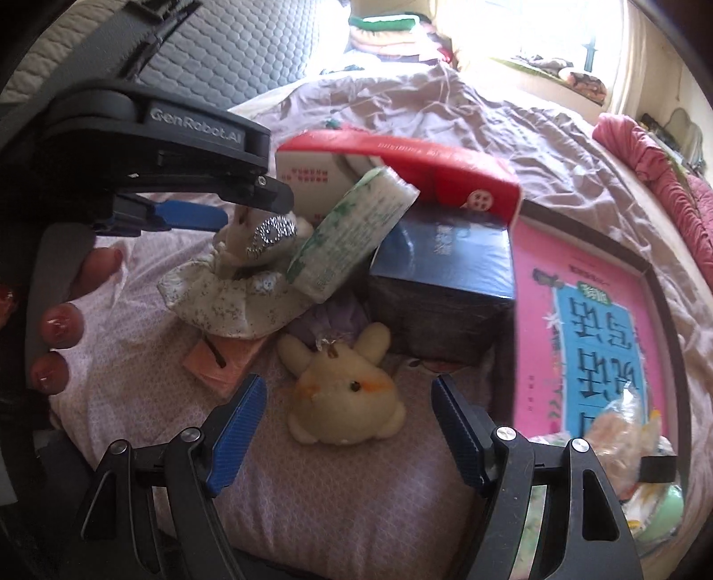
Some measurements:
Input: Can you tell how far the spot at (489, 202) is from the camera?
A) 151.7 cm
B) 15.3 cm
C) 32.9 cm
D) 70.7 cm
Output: B) 15.3 cm
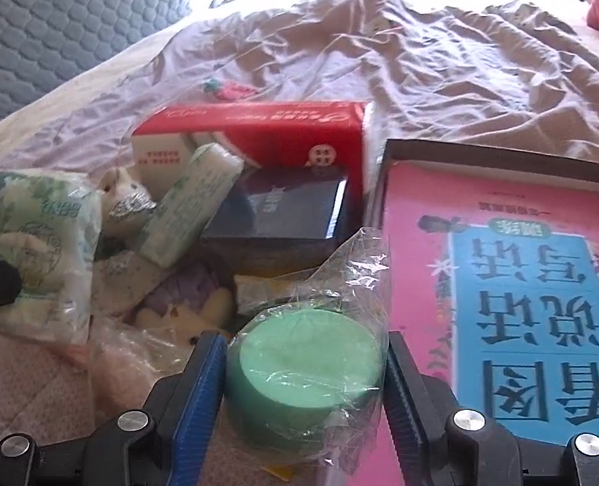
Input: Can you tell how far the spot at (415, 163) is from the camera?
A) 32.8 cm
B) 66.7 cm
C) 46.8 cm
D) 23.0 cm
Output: A) 32.8 cm
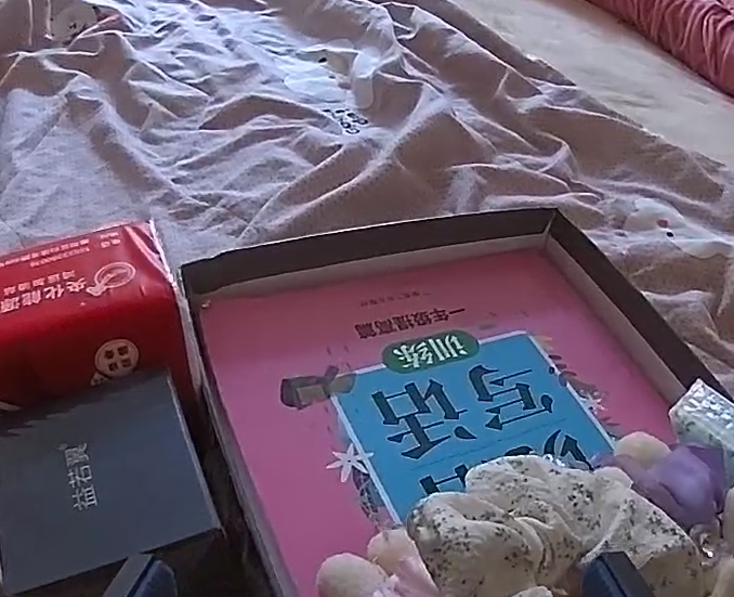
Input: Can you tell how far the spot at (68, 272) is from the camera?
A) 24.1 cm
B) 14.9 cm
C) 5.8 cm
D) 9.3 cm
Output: A) 24.1 cm
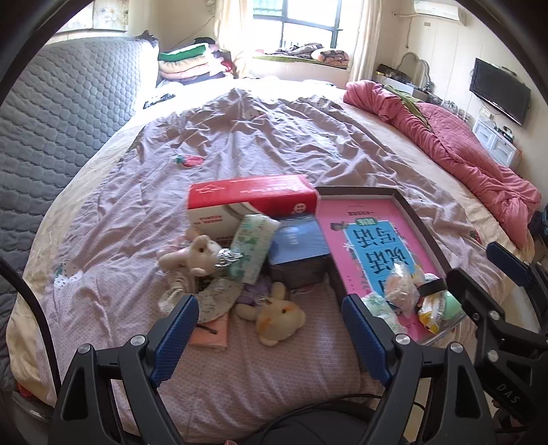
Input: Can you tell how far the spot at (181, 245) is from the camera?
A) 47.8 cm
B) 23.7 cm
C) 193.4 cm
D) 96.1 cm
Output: B) 23.7 cm
